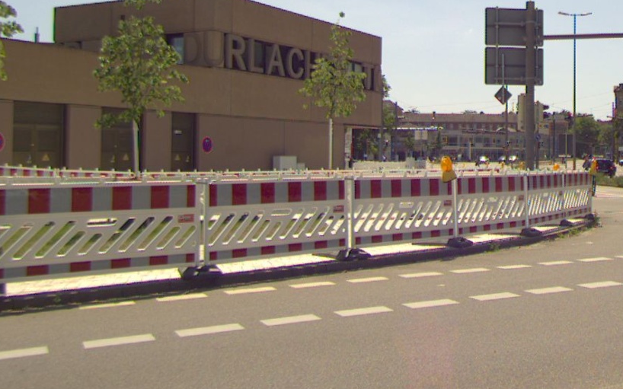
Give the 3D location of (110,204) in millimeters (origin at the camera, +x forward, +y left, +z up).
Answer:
(8862, 2151, -83)

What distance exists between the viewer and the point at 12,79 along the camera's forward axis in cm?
2347

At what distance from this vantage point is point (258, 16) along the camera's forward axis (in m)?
32.1

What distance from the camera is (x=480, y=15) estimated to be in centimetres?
2284

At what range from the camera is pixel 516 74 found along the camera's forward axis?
22.8 m

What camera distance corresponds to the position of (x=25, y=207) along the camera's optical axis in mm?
8369

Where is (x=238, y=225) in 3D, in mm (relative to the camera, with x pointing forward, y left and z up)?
(15796, 1408, -590)

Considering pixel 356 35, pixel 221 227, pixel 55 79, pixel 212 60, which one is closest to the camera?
pixel 221 227

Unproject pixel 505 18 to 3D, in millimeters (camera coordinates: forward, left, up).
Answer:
(22836, -6098, 5334)

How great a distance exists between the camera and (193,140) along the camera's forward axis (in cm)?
2952

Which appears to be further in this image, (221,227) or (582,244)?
(221,227)

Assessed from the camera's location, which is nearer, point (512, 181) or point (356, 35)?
point (512, 181)

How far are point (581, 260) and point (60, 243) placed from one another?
882cm

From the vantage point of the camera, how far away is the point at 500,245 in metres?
11.7

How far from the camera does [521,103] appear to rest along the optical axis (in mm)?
22820

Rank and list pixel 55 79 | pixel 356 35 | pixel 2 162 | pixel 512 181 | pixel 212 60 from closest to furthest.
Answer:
pixel 512 181, pixel 2 162, pixel 55 79, pixel 212 60, pixel 356 35

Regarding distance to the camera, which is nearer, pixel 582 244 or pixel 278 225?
pixel 582 244

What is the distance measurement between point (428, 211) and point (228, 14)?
1590 centimetres

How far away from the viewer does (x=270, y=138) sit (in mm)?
33119

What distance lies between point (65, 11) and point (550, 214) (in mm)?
26117

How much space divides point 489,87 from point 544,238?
11.4m

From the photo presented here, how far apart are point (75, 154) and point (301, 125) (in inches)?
569

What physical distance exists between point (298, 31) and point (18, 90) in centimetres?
1386
